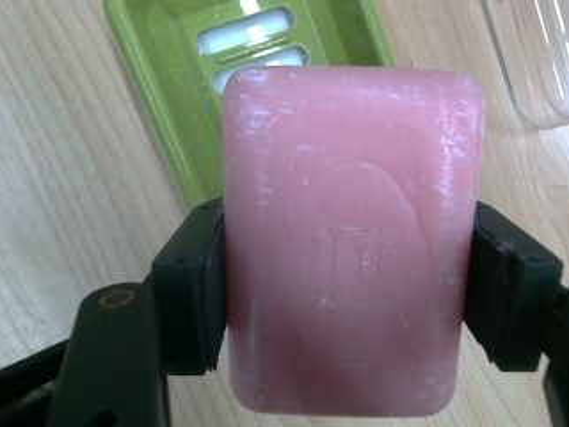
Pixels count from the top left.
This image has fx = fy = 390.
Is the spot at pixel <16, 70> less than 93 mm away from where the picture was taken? no
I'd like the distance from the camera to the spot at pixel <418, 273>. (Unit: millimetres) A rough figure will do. 74
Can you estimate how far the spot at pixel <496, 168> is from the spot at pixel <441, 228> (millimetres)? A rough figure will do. 141
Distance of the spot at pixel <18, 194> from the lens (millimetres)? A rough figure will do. 164
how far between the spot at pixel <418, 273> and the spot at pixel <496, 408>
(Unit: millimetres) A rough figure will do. 167
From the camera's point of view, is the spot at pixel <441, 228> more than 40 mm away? yes
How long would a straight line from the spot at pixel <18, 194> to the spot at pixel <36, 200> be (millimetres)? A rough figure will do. 7
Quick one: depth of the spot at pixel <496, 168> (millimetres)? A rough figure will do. 186
